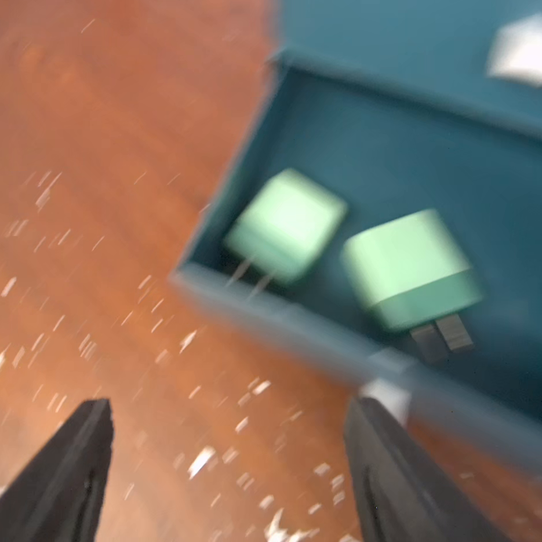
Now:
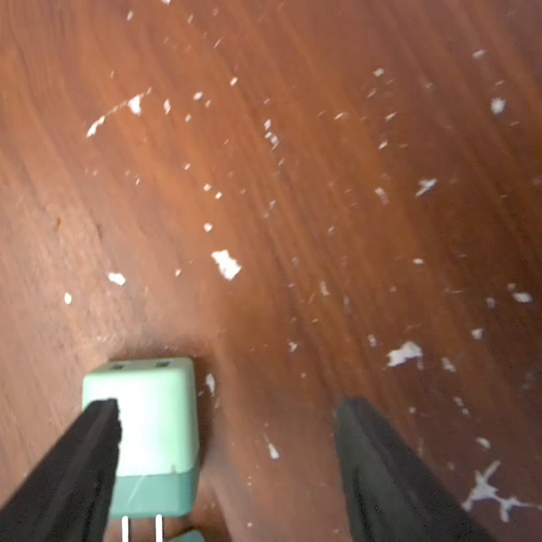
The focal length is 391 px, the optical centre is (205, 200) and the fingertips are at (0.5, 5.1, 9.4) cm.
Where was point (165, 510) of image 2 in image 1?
out of view
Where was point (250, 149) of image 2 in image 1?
[77, 361]
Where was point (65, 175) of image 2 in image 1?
out of view
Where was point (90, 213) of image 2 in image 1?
out of view
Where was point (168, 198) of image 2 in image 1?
[28, 420]
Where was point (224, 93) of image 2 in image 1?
[53, 333]
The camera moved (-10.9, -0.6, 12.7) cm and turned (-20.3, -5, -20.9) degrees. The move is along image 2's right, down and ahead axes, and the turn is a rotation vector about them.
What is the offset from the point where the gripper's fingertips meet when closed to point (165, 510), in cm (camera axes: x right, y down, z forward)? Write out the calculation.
Match in image 1: out of view, so can't triangulate
Estimated depth ~ 13.8 cm
Right of the camera ~ -1.4 cm
Down from the camera ~ 10.2 cm
From the fingertips = (right, down, depth) - fingertips = (-1.4, 10.2, 13.8) - (0.5, 5.1, 9.4) = (-1.9, 5.1, 4.4) cm
If I closed now, would that point be between the fingertips? no
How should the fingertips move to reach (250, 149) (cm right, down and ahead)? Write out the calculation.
Match in image 1: (77, 361)
Lens distortion: small
Corrected for the turn = (77, 361) rotated by (20.3, 5, 20.9) degrees = (99, 170)
Parallax in x = 99 - 250 = -151 px
Pixels from centre = 99 - 205 = -106 px
Depth = (focal length * move right - pixels from centre * move ahead) / parallax = (391 * (-10.9) - (-106) * 12.7) / (-151) = (-4261.9 - (-1346.2)) / (-151) = -2915.7 / (-151) = 19.3 cm
Right of the camera = (x - centre x) * depth / focal length = (250 - 205) * 19.3 / 391 = 2.2 cm
Down from the camera = (y - centre y) * depth / focal length = (149 - 200) * 19.3 / 391 = -2.5 cm
From the fingertips = (right, down, depth) - fingertips = (2.2, -2.5, 19.3) - (0.5, 5.1, 9.4) = (1.7, -7.6, 9.9) cm
If I closed now, would that point be between the fingertips? no
